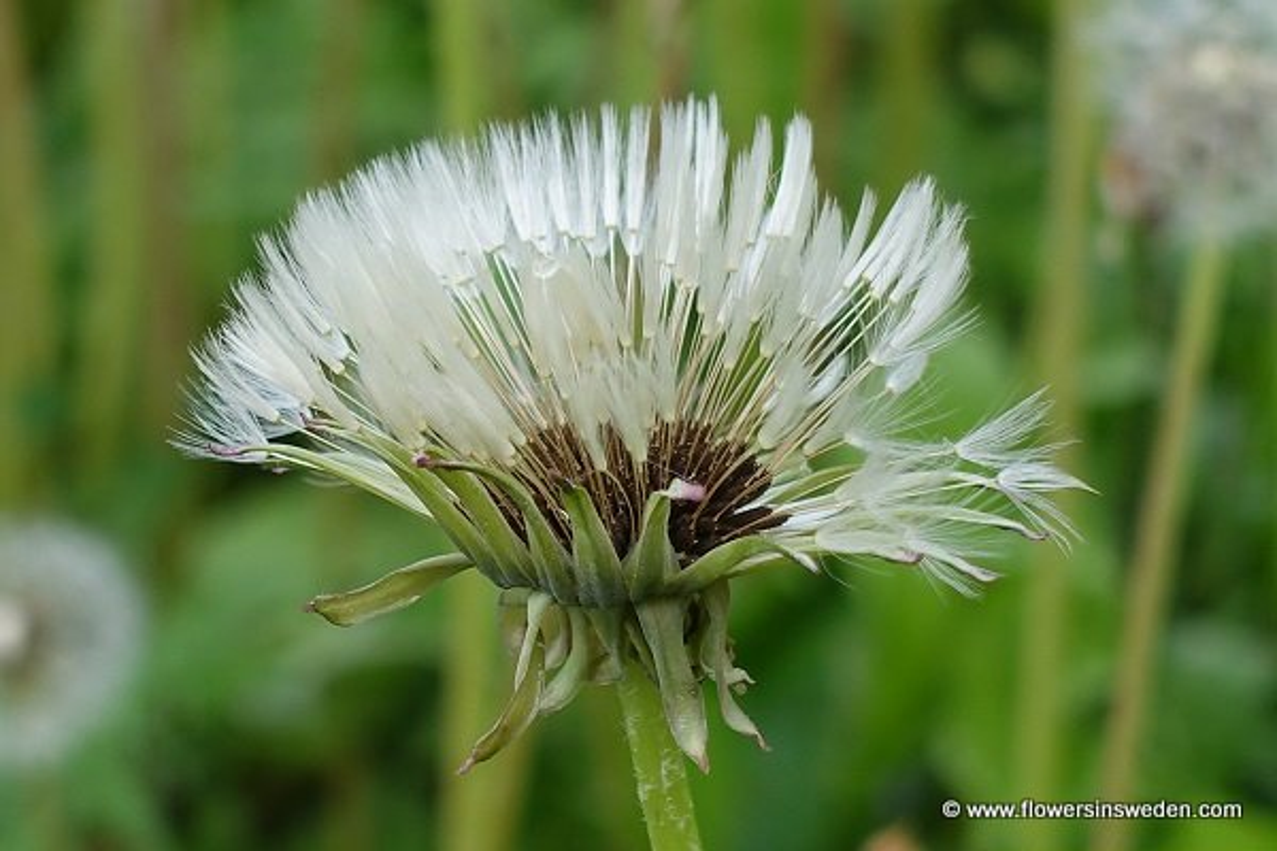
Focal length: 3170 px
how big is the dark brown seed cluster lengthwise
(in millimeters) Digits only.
13
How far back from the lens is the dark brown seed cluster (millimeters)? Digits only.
148
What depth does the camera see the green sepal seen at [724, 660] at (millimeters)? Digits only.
144
